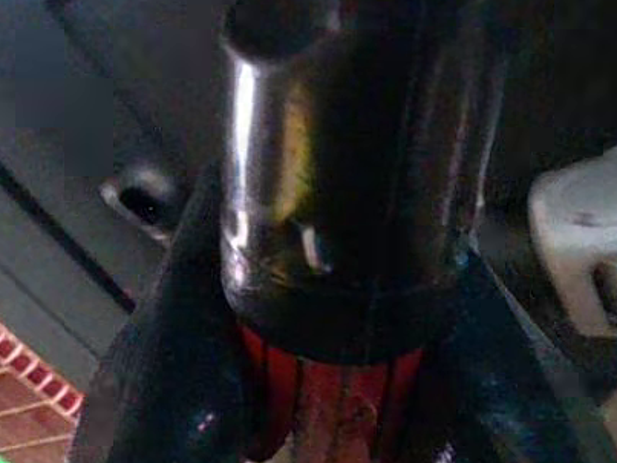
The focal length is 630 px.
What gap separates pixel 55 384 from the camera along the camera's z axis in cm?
53.9

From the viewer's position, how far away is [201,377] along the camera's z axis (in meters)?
0.060

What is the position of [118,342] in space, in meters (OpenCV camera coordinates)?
(-0.020, 0.012, 0.064)

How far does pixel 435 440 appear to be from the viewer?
6.5 cm

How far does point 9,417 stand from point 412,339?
60.4cm

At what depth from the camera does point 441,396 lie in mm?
64

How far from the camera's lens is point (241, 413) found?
0.063 m

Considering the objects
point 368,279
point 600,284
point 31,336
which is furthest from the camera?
point 31,336

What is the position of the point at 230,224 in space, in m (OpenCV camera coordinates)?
(-0.008, -0.001, 0.061)

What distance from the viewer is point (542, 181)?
0.223 m

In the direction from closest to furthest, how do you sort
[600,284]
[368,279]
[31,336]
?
[368,279] < [600,284] < [31,336]

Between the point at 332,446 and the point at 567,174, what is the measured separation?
0.573ft

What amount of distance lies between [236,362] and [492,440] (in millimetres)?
25

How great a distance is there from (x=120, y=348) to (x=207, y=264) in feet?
0.042

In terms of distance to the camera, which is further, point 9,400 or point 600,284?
point 9,400

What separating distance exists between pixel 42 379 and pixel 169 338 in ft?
1.739

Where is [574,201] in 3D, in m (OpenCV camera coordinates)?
(0.085, -0.010, 0.206)

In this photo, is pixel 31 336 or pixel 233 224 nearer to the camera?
pixel 233 224

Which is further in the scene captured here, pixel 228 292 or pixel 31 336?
pixel 31 336

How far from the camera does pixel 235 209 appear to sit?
0.194 ft

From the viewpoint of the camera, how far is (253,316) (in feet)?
0.203

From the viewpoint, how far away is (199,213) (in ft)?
0.246

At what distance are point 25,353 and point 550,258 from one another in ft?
1.510
